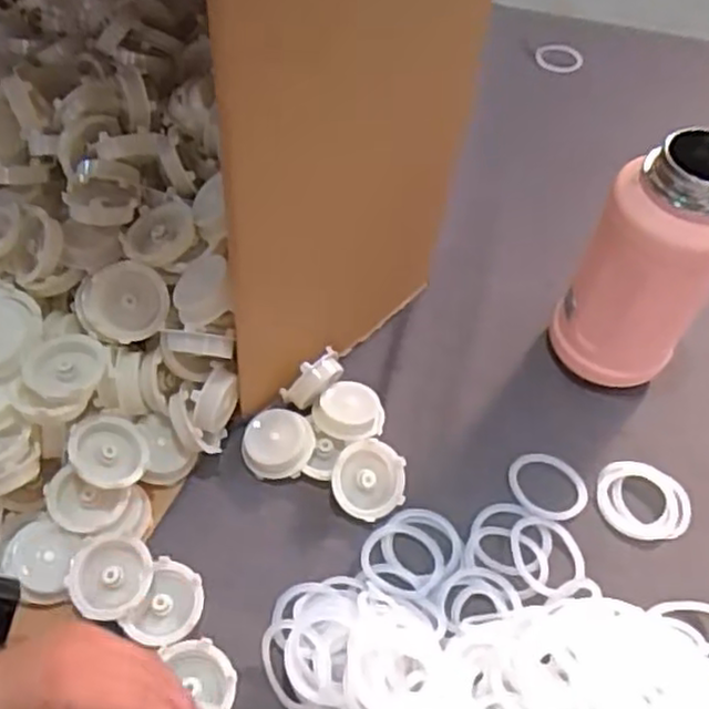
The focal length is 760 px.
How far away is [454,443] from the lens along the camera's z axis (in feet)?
2.075

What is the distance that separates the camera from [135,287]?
21.64 inches

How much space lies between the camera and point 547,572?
574 mm

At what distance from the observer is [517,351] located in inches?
27.22

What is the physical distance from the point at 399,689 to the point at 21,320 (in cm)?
36.4

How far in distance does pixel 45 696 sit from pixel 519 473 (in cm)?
38.9

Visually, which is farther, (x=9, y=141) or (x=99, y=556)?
(x=9, y=141)

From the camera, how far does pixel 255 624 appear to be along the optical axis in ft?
1.744

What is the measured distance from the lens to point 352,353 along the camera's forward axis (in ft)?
2.255

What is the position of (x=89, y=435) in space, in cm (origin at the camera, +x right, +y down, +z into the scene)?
(-19.7, 6.1, 54.5)

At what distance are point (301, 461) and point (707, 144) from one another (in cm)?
36.5

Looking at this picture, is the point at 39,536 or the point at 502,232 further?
the point at 502,232

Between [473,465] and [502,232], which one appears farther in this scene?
[502,232]

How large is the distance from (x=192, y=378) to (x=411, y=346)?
21.4cm

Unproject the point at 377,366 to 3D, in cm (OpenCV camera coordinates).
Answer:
(1.8, 1.1, 68.1)

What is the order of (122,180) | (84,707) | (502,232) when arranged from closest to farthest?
(84,707)
(122,180)
(502,232)

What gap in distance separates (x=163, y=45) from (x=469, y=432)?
1.393 feet

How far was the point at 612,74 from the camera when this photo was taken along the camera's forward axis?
973 mm

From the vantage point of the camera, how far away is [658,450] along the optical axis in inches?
25.28

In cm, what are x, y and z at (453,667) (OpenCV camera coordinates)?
(6.2, 20.1, 49.8)

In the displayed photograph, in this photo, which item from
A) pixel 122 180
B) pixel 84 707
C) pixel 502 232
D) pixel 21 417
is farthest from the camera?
pixel 502 232

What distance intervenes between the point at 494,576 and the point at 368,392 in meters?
0.169

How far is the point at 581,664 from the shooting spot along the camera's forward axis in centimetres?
48.9
